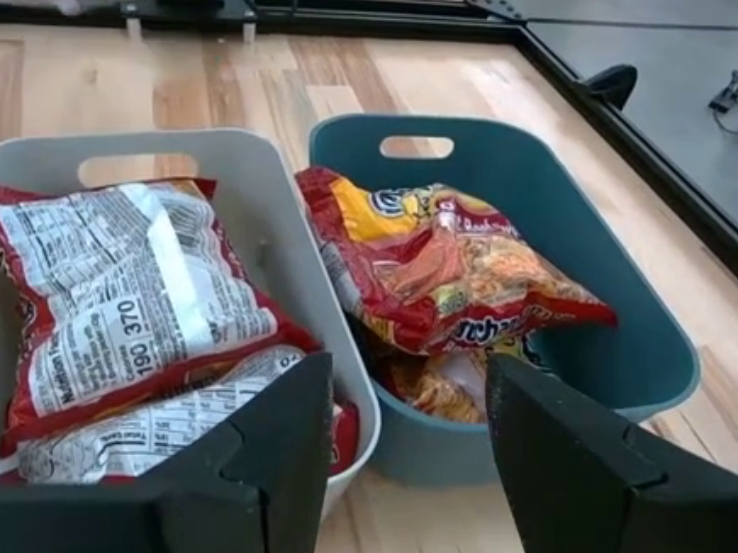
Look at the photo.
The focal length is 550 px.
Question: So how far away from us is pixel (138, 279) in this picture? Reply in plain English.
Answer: The distance from the camera to pixel (138, 279) comes out to 0.211 m.

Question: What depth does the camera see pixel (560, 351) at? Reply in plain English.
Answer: In this image, the depth of pixel (560, 351) is roughly 0.315 m.

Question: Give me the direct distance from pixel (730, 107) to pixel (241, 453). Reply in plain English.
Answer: Measured point to point, pixel (730, 107) and pixel (241, 453) are 4.069 m apart.

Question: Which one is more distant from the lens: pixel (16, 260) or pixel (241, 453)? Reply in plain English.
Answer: Measured from the camera, the farther of pixel (16, 260) and pixel (241, 453) is pixel (16, 260).

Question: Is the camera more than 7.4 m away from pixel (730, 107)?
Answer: no

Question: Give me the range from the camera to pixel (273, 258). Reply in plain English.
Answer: The distance between the lens and pixel (273, 258) is 0.307 m.

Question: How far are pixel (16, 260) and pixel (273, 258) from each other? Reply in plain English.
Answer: Pixel (16, 260) and pixel (273, 258) are 0.124 m apart.

